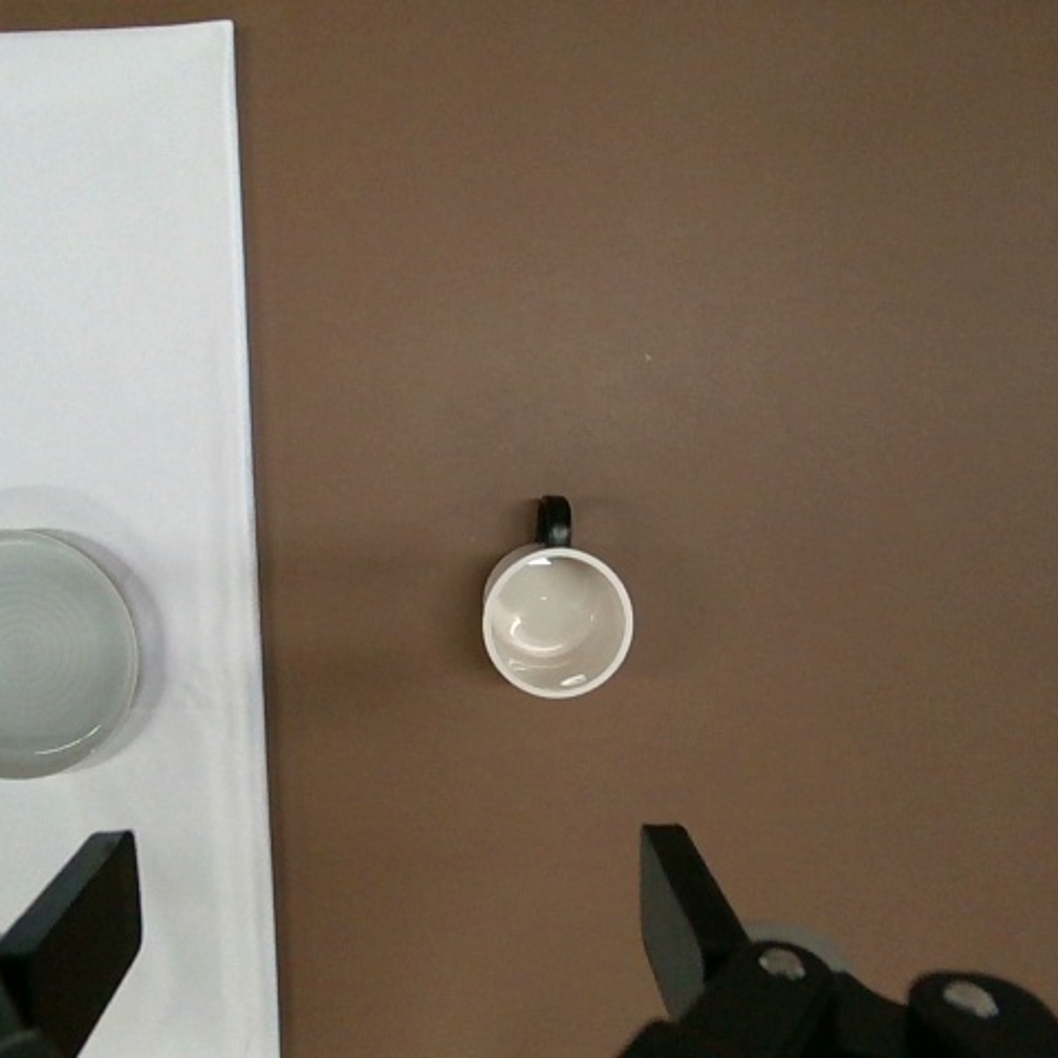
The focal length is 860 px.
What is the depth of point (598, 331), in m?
0.602
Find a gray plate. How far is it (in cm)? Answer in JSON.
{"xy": [12, 653], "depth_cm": 61.8}
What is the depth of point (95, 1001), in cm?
12.8
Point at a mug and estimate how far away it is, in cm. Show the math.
Location: (554, 622)
Edge pixels: (511, 554), (599, 684)
Apparent size = √((599 − 511)² + (684 − 554)²) = 157 px
Real size ≈ 10.3 cm
Distance = focal length × real size / apparent size = 860 × 10.3 / 157 = 56.4 cm
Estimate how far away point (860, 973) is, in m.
0.638
